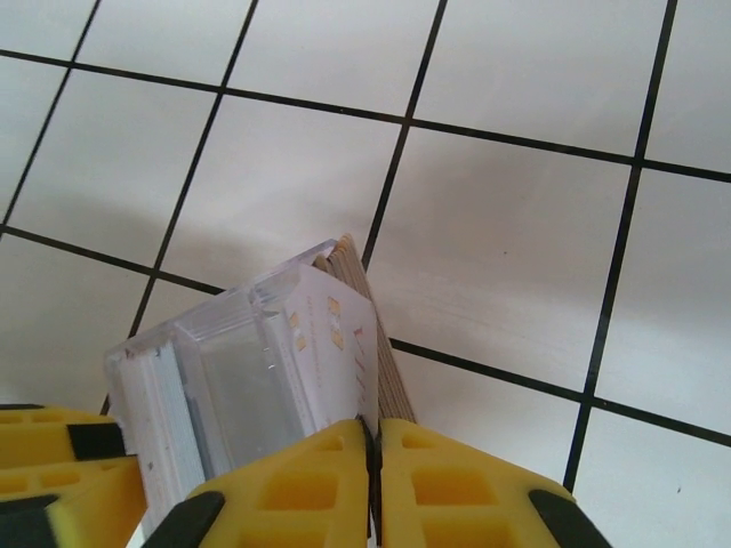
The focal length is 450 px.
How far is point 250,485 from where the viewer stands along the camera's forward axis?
0.213 ft

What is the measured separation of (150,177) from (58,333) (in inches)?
3.55

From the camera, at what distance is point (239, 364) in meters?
0.153

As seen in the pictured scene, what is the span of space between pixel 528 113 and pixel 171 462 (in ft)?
0.647

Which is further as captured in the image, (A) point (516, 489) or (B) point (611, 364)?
(B) point (611, 364)

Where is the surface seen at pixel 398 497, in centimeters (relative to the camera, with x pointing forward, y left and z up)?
(6.1, -0.5, -3.0)

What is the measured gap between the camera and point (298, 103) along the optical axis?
0.222 metres

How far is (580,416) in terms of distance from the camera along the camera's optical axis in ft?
0.563

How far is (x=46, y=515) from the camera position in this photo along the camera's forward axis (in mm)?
118

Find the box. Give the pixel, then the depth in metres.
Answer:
(229,377), 0.154 metres

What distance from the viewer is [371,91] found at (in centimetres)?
21.6

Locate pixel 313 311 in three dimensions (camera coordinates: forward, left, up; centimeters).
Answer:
(12.9, 1.5, -0.9)

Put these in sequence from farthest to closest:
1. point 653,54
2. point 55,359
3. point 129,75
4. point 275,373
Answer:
point 129,75 > point 55,359 > point 653,54 > point 275,373

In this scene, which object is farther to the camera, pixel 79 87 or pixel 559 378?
pixel 79 87

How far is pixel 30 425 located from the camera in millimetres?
161

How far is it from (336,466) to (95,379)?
190 mm

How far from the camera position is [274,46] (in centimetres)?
23.2

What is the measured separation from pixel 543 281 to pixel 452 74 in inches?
4.12
